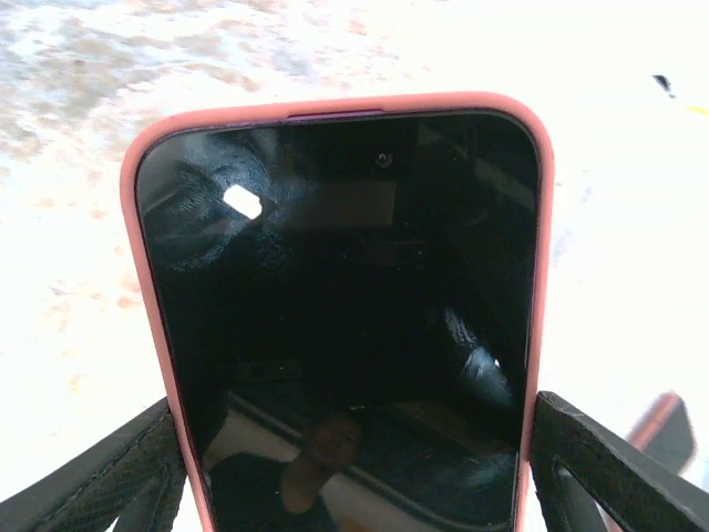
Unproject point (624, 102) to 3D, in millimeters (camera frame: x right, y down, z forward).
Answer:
(258, -158, 409)

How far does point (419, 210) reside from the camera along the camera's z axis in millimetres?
78

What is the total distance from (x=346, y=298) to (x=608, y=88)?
0.429 m

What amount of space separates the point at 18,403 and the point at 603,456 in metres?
0.211

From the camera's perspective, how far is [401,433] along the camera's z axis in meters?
0.090

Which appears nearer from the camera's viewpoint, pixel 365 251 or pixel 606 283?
pixel 365 251

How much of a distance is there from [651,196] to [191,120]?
0.489 meters

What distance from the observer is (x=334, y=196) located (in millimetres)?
77

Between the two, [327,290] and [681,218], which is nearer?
[327,290]

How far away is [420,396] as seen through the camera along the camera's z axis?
0.088m

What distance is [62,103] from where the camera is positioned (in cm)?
18.6

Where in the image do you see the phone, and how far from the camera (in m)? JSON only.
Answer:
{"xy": [334, 334], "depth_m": 0.084}

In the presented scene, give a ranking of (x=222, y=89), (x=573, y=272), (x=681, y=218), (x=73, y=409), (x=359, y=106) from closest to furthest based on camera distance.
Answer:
(x=359, y=106), (x=73, y=409), (x=222, y=89), (x=573, y=272), (x=681, y=218)

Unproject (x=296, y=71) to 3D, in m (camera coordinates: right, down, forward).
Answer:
(-0.032, -0.109, 0.241)

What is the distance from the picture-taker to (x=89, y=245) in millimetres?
191

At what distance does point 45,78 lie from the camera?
18.3 cm

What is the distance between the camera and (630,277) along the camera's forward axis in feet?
1.352

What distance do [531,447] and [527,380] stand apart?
1.7 cm
